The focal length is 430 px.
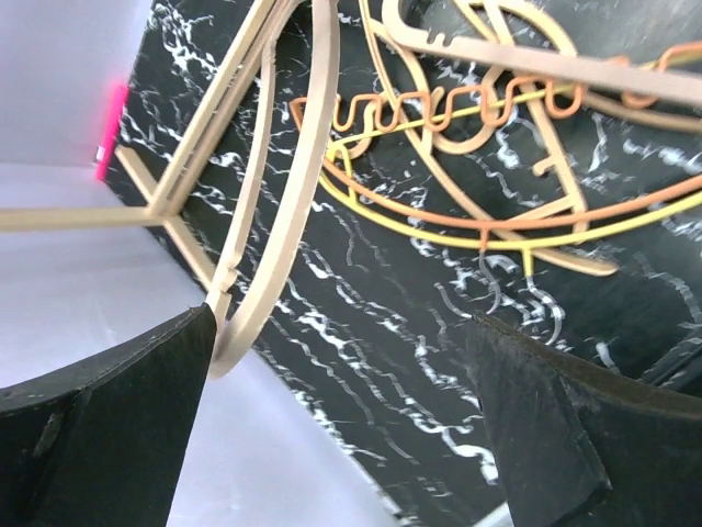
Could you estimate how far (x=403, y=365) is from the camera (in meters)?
0.436

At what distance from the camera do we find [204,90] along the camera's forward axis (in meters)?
0.541

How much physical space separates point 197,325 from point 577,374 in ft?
0.348

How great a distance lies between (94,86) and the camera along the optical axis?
619 millimetres

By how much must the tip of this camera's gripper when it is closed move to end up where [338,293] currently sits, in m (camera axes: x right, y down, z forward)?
(-0.003, 0.011, 0.319)

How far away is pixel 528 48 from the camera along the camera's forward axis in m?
0.308

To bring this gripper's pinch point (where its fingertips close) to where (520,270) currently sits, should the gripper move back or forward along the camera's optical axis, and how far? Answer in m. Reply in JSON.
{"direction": "forward", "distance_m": 0.215}

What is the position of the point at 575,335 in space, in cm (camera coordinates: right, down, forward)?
(18.9, 5.6, 34.8)

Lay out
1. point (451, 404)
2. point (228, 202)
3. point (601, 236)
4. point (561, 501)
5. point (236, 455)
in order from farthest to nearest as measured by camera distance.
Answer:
point (228, 202), point (236, 455), point (451, 404), point (601, 236), point (561, 501)

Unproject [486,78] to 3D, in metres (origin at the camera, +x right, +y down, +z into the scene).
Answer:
(0.118, -0.155, 0.353)

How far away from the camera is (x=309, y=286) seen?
488 millimetres

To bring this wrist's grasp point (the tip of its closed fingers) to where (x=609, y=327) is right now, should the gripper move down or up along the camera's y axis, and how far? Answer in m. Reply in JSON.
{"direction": "down", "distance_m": 0.029}

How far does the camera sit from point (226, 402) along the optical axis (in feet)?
1.633

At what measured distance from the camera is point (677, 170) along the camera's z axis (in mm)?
300

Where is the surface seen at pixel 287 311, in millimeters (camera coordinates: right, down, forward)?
(-65, 53, 510)

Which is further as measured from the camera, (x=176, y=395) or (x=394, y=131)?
(x=394, y=131)

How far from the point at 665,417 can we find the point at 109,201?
74.2cm

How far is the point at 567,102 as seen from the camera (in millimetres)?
325

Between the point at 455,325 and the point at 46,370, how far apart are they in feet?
1.308

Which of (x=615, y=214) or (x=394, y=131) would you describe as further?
(x=394, y=131)

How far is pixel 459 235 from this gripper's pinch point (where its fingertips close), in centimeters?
26.5

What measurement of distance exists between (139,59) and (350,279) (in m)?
0.449

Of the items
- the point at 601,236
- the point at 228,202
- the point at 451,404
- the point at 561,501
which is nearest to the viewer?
the point at 561,501

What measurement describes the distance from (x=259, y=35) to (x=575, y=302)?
0.402 m

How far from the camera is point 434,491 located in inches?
17.13

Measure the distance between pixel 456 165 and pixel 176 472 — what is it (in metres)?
0.336

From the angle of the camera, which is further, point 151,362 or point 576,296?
point 576,296
